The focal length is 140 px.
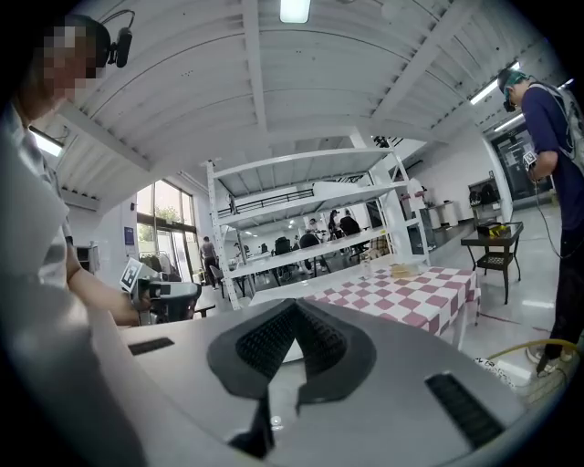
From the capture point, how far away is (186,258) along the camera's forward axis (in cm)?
491.9

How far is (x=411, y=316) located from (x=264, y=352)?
0.574 metres

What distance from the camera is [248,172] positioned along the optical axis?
1.209m

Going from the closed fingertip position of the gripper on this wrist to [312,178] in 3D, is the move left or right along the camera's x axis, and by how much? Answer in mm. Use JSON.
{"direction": "right", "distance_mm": 244}

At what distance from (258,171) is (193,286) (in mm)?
1237

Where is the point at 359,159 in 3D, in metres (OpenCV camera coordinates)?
(0.767, -0.862, 1.416)

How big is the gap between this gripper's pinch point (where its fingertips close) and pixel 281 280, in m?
3.244

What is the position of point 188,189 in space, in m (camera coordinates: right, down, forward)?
(-5.082, -2.094, 5.531)

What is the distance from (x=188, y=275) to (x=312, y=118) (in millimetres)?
6524

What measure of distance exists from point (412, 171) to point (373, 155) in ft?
13.884

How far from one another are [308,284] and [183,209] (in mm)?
6956

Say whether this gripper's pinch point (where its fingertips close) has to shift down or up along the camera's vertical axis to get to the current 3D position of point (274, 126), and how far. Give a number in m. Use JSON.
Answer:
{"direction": "up", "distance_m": 1.573}

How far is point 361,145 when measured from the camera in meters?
1.804

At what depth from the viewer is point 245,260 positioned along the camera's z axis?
1565 mm

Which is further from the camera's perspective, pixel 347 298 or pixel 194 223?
pixel 194 223

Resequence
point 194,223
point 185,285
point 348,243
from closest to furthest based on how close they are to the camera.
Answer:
point 185,285, point 348,243, point 194,223

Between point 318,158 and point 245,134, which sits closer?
point 318,158

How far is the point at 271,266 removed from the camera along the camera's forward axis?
1029mm

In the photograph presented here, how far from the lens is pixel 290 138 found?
180.7 centimetres

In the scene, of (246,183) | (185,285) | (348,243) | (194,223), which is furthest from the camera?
(194,223)

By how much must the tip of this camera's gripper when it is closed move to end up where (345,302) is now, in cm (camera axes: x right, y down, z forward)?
(27.4, 31.1, 54.7)

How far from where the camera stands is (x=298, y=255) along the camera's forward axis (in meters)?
1.068

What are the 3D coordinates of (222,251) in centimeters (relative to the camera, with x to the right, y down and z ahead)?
(-55.9, 14.4, 99.5)

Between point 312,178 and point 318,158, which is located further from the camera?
point 312,178

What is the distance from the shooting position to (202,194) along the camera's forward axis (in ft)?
21.192

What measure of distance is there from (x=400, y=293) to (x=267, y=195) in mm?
6661

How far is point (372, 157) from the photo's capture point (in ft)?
4.592
